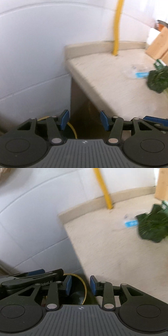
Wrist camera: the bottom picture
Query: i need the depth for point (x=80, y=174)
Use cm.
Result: ~24.8 cm.
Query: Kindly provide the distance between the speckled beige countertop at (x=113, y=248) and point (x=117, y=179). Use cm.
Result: ~31.0 cm.
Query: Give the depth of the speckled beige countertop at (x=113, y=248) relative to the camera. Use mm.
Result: ~203 mm.
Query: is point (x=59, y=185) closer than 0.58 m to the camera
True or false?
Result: True.
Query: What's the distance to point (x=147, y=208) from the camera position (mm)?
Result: ~260 mm.
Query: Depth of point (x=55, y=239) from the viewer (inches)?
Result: ~15.6 in.
